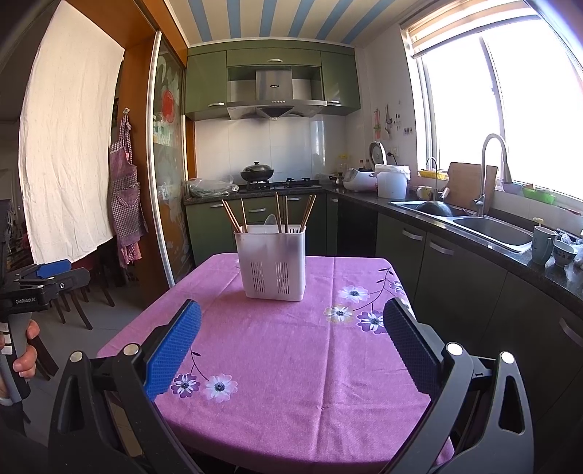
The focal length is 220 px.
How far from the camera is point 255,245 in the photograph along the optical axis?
44.6cm

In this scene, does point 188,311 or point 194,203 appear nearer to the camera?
point 188,311

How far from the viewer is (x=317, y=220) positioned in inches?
81.04

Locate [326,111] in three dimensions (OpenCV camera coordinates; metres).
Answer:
(0.399, -1.390, 2.103)

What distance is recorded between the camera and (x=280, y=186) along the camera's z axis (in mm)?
2080

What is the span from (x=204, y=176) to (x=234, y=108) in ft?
2.721

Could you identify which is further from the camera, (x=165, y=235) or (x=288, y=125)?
(x=288, y=125)

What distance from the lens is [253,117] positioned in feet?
7.092

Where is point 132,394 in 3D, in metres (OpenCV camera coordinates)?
(-0.047, 0.046, 0.043)

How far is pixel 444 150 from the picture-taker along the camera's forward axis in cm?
127.2

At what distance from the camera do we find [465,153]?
107.1cm

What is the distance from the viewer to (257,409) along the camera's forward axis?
232 millimetres

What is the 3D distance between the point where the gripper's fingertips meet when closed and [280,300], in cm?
37.0

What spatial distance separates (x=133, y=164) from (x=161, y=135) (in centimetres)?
34.6

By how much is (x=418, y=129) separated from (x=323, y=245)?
1373 millimetres

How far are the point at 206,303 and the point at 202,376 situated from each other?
21.2 cm

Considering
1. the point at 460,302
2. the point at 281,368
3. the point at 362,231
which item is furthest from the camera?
the point at 362,231

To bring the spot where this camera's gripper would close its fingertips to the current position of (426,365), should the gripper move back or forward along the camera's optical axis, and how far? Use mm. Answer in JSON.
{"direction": "back", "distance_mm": 68}

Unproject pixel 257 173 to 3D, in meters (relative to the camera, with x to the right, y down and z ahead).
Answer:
(-0.296, -0.620, 1.982)

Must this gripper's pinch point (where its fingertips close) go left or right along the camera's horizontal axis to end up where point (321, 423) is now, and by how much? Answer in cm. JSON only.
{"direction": "right", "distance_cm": 3.8}

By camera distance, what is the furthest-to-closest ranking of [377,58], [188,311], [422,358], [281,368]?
[377,58]
[281,368]
[188,311]
[422,358]

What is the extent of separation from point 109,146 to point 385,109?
2237 mm

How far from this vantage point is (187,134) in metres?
1.920

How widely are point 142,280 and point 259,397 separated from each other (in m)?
1.593

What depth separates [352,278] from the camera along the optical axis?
0.559m

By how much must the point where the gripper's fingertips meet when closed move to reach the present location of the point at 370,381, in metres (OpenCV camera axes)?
(0.116, 0.166, 0.132)

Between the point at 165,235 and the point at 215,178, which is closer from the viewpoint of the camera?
the point at 165,235
